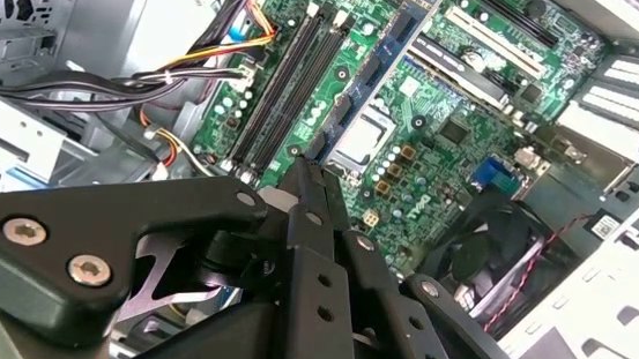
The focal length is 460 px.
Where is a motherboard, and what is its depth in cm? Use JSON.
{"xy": [451, 76], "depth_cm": 29.3}
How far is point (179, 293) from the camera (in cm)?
10.6
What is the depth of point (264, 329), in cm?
8.3
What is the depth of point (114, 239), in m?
0.081
